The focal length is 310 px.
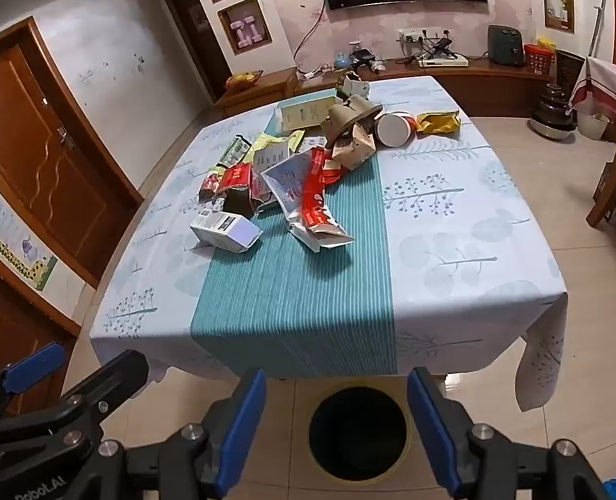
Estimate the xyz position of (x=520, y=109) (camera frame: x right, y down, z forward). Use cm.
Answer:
(138.2, -102.7, 151.9)

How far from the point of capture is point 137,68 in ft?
7.052

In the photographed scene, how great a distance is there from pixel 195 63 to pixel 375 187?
3661 millimetres

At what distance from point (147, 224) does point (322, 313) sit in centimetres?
42.5

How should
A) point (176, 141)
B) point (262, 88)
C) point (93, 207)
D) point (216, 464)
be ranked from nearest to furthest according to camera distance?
point (216, 464) < point (262, 88) < point (93, 207) < point (176, 141)

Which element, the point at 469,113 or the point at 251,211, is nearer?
the point at 251,211

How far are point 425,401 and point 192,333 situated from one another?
0.957 feet

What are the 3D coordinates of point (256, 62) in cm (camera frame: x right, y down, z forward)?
(-38.7, -133.0, 182.2)

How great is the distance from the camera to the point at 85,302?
62.04 inches

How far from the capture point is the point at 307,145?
514 millimetres

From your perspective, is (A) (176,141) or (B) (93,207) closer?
(B) (93,207)

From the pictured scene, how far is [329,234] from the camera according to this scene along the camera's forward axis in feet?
0.985

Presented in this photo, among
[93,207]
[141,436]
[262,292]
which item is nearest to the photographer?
[262,292]

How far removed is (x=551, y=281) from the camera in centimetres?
22.3

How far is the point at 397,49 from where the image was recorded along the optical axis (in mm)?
1734

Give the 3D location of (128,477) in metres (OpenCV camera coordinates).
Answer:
(-0.057, 0.065, 0.060)

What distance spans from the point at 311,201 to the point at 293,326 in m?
0.160

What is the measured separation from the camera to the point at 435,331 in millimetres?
265

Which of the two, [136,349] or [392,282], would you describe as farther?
[136,349]

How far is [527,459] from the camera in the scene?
0.056 m

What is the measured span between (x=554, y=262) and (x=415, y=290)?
15.7 centimetres

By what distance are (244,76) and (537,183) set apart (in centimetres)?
173.2

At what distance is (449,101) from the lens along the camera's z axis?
51.0 centimetres
